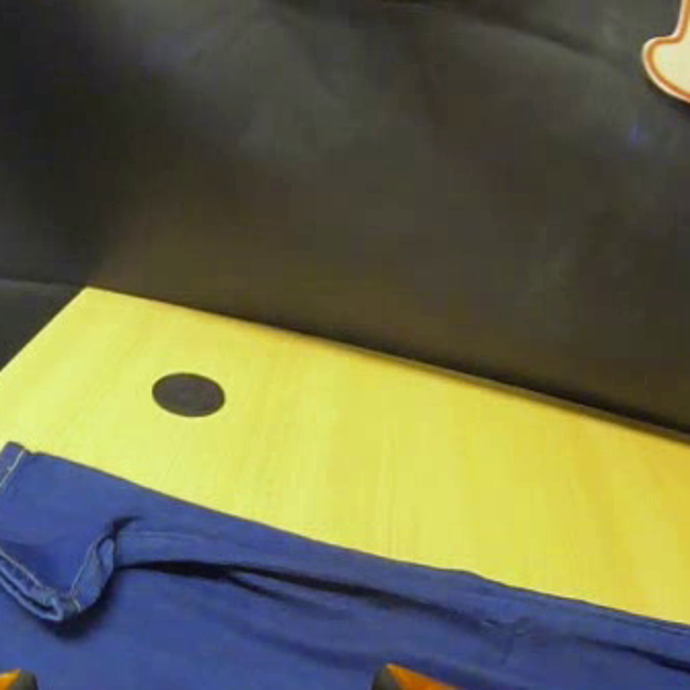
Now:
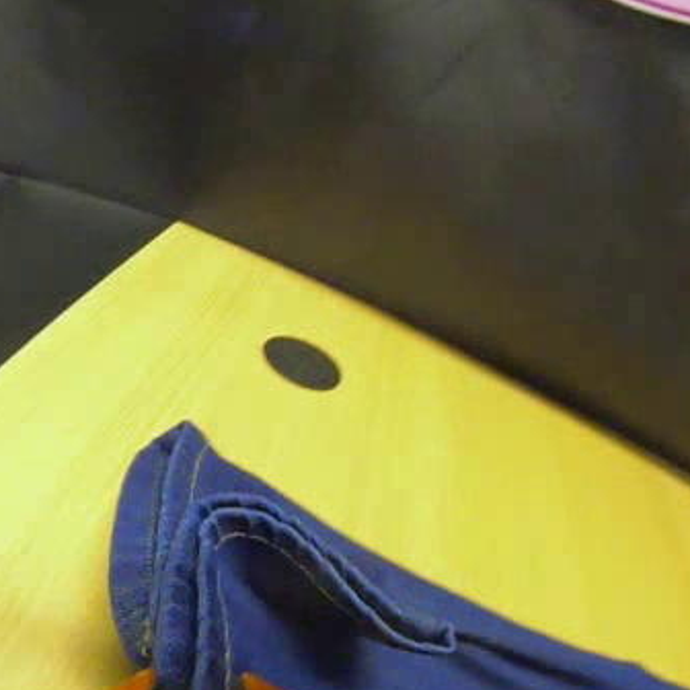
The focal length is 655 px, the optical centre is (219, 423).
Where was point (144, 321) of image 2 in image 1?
[52, 382]
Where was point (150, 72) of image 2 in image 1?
[18, 169]
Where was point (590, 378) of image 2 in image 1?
[486, 350]
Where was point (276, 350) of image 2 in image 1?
[164, 387]
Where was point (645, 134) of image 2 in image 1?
[453, 110]
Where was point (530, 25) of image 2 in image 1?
[311, 42]
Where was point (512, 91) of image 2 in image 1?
[315, 107]
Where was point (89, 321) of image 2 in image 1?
[5, 390]
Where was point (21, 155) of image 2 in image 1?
out of view
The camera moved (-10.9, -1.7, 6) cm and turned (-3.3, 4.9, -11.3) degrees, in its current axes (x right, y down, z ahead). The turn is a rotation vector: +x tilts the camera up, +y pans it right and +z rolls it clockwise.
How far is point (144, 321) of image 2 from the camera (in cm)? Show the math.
Match in image 1: (52, 382)
Lens distortion: too large to triangulate
Depth: about 41.5 cm
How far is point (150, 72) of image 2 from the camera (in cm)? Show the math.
Match in image 1: (18, 169)
Lens distortion: too large to triangulate
Depth: about 41.4 cm
